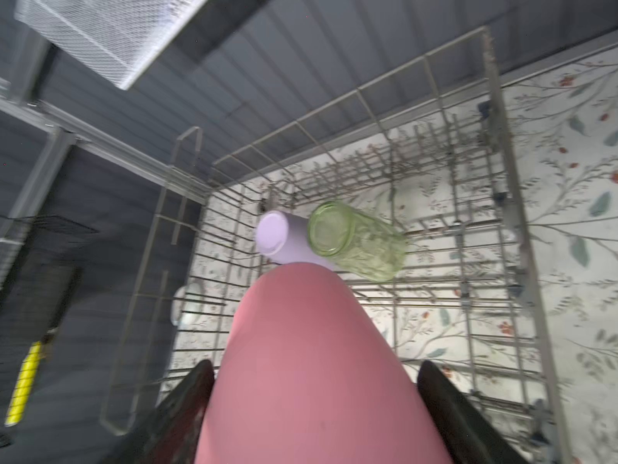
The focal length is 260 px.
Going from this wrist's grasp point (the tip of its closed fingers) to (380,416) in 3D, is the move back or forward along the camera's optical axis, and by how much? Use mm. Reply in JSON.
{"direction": "back", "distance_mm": 28}

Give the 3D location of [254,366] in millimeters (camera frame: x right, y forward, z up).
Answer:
(-16, 80, -38)

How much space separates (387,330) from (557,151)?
1.040 feet

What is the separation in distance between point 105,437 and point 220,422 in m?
0.874

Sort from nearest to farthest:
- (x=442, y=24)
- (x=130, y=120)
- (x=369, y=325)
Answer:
(x=369, y=325)
(x=442, y=24)
(x=130, y=120)

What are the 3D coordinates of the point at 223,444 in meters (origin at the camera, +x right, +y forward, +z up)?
(-0.022, 0.069, -0.051)

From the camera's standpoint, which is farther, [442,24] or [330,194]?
[330,194]

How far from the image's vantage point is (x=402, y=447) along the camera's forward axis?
0.063 meters

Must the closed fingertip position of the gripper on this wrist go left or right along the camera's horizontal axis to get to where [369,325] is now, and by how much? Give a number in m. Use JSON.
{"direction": "right", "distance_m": 0.020}

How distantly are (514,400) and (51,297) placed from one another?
76.8 cm

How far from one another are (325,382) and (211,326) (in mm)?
660

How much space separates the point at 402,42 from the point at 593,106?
0.260 m

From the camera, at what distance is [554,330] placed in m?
0.278

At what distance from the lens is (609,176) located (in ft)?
0.933

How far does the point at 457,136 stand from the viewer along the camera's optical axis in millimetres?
410

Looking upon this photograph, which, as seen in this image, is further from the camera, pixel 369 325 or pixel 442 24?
pixel 442 24

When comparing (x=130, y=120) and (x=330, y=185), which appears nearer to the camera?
(x=330, y=185)

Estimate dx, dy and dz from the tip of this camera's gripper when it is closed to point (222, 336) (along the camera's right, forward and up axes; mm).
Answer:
(-203, 523, -179)

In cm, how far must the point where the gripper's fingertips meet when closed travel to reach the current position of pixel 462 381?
31.3

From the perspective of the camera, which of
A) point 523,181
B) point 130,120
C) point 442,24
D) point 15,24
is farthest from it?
point 130,120

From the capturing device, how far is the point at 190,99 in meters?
0.557

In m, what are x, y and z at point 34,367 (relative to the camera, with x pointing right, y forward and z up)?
(-0.488, 0.485, -0.225)

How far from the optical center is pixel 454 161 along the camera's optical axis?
0.400 metres

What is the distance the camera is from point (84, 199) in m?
0.685

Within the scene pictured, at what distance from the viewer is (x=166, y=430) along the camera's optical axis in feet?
0.221

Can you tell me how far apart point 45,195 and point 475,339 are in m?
0.895

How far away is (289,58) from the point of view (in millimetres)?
439
